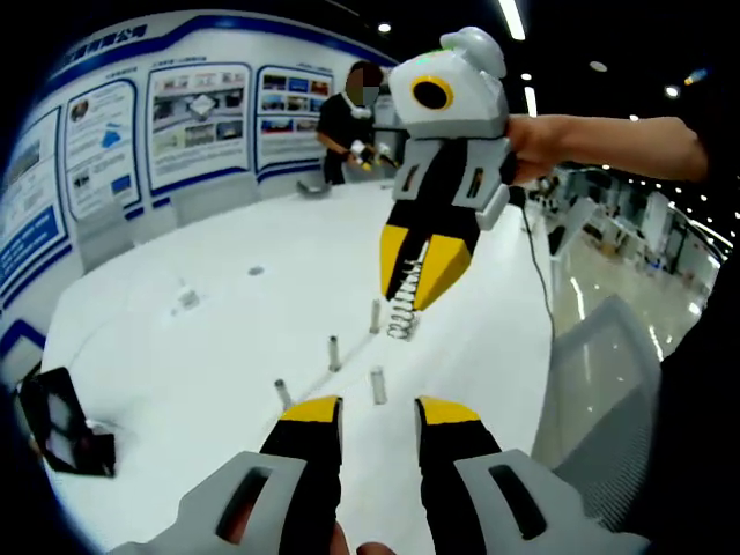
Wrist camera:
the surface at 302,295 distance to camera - 44.5 cm.
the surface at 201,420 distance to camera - 20.9 cm.
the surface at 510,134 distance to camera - 13.5 cm.
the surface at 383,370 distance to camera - 31.5 cm.
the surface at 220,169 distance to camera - 162.2 cm.
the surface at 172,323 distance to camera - 33.3 cm.
